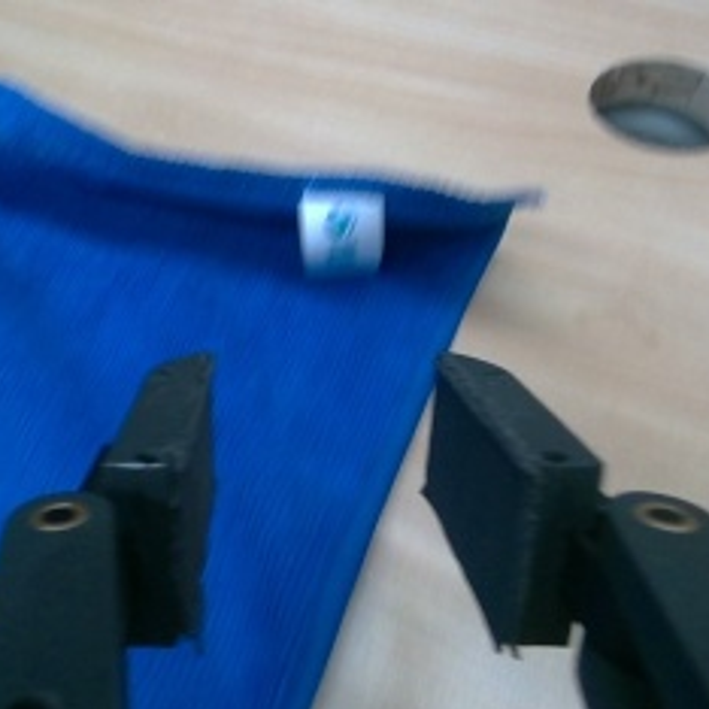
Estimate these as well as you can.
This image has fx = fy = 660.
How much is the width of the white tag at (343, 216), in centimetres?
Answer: Probably around 2.2 centimetres.
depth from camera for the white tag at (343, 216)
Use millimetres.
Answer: The white tag at (343, 216) sits about 173 millimetres away.
